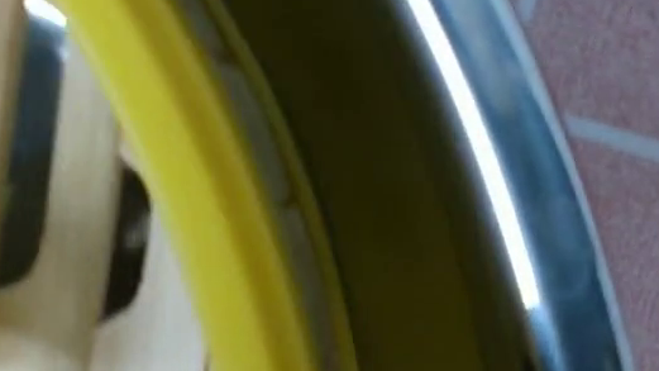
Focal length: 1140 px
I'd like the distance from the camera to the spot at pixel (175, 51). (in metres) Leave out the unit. 0.081
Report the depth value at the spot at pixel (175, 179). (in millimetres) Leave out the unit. 81
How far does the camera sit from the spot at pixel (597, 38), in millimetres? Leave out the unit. 170
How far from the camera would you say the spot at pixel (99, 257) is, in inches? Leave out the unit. 4.6
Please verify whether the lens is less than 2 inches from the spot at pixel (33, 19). no
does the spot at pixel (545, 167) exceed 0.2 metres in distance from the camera no
